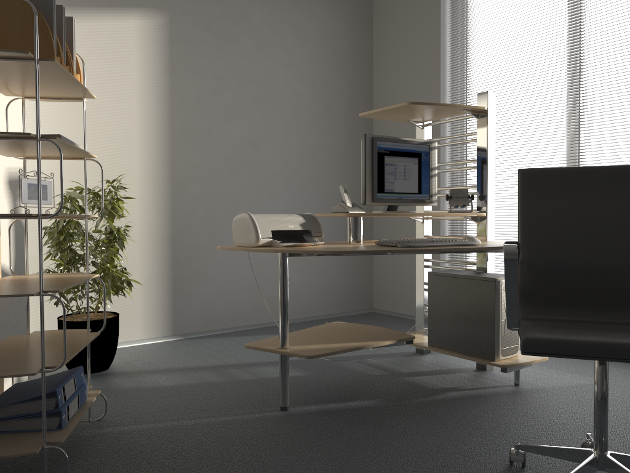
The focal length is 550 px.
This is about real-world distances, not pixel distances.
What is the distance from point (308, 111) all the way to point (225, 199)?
3.57 ft

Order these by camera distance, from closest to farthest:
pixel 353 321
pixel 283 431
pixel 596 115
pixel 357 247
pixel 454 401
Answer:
pixel 283 431
pixel 357 247
pixel 454 401
pixel 596 115
pixel 353 321

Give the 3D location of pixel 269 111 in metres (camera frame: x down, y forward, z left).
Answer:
(-1.00, 4.38, 0.36)

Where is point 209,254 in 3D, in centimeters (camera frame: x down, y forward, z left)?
(14, 409, 79)

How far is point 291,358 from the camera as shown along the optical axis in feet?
11.1

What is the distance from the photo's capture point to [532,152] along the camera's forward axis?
12.6ft

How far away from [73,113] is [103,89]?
262 millimetres

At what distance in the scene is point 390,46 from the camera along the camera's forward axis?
4.83 metres

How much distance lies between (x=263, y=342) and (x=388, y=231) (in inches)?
101

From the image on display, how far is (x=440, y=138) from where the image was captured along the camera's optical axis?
10.9ft

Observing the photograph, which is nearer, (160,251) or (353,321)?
(160,251)

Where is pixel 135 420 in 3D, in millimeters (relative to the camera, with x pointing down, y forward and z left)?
(789, 2345, 773)

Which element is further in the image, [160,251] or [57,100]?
[160,251]

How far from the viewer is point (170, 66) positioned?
3.88m

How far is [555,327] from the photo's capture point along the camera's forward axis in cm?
156

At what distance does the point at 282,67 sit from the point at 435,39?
1.26 metres

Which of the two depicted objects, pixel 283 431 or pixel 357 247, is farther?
pixel 357 247

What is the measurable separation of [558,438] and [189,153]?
2974 millimetres

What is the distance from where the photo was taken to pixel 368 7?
196 inches

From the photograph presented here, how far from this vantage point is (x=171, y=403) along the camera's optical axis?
2.56 m

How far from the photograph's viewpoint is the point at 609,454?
1.70 metres

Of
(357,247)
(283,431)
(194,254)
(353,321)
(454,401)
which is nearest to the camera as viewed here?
(283,431)

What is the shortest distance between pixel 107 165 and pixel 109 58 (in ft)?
2.32
